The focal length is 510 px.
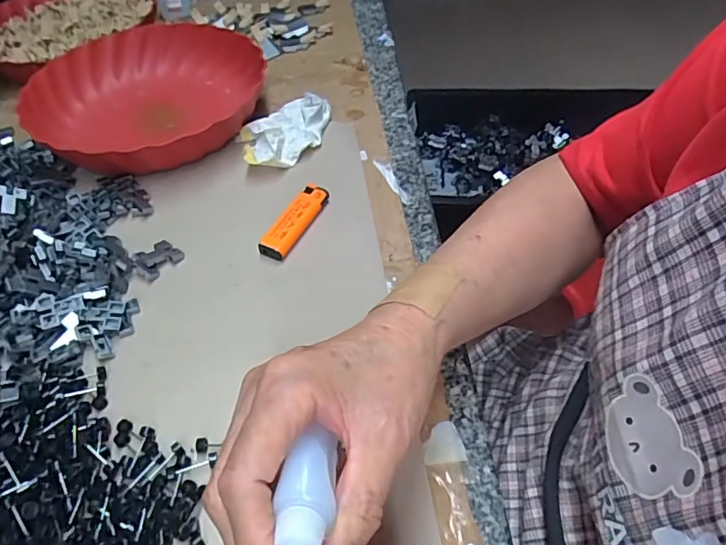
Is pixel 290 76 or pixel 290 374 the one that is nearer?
pixel 290 374

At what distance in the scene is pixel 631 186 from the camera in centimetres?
32.0

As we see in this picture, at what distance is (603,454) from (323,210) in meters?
0.277

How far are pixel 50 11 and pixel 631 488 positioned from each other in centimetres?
84.7

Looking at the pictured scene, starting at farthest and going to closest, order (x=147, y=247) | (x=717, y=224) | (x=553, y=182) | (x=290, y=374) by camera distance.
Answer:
(x=147, y=247), (x=553, y=182), (x=717, y=224), (x=290, y=374)

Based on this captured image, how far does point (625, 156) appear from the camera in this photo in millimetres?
323

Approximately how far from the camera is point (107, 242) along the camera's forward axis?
1.363 feet

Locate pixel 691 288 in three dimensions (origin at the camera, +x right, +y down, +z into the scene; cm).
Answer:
(14.3, 0.7, 23.6)

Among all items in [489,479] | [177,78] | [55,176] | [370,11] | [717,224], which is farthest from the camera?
[370,11]

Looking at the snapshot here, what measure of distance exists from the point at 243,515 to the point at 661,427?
178mm

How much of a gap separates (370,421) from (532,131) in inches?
31.64

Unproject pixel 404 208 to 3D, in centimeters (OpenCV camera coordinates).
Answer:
(3.6, -5.7, 45.9)

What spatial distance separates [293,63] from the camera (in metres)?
0.634

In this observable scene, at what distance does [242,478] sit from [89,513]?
15.3cm

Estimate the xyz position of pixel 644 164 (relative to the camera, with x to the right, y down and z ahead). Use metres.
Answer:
(0.162, -0.062, 0.310)

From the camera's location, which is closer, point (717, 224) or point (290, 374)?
point (290, 374)

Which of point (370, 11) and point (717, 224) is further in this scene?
point (370, 11)

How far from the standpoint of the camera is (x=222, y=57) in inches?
22.48

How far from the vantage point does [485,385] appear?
45.6 centimetres

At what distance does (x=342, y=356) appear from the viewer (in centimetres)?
21.7

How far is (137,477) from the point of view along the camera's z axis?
0.290m

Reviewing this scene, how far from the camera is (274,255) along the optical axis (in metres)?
0.410

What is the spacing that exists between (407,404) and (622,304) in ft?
0.413
